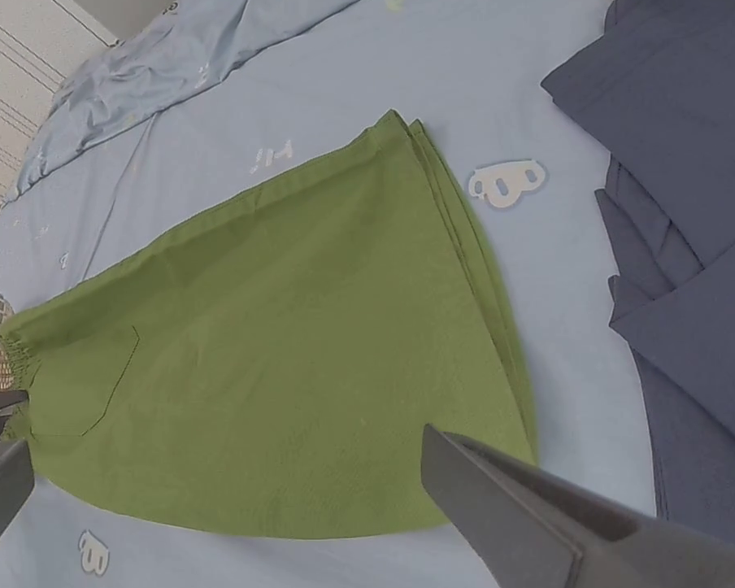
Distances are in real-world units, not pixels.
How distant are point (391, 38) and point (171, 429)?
1.323 feet

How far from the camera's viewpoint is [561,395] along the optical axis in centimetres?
21.2

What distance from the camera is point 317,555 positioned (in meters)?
0.22

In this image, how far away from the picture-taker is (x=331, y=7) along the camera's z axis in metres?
0.46

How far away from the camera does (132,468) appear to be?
0.825ft

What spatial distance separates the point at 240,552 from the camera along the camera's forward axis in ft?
0.79

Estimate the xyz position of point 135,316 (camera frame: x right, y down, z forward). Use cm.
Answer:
(-21.7, 2.7, 36.1)

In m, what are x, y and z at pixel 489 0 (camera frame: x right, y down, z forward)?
(0.130, -0.256, 0.344)

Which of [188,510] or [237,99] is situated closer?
[188,510]

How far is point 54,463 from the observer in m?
0.28

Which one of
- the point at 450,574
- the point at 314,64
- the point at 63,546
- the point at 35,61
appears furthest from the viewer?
the point at 35,61

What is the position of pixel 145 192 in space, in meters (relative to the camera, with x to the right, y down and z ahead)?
(-0.292, -0.135, 0.498)

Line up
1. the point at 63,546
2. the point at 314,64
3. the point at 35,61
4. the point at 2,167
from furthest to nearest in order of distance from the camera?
the point at 2,167 → the point at 35,61 → the point at 314,64 → the point at 63,546

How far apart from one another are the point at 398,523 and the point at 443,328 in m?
0.10

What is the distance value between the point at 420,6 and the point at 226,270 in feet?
1.08

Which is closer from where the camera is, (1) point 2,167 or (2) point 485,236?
(2) point 485,236

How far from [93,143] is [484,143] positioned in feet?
2.57

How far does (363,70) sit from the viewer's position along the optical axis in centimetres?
38.6

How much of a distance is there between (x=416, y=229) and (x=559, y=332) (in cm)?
10.7

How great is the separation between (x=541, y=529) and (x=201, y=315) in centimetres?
30.0

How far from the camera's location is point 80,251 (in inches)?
20.40

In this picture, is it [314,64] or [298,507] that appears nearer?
[298,507]

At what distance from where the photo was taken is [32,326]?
368mm
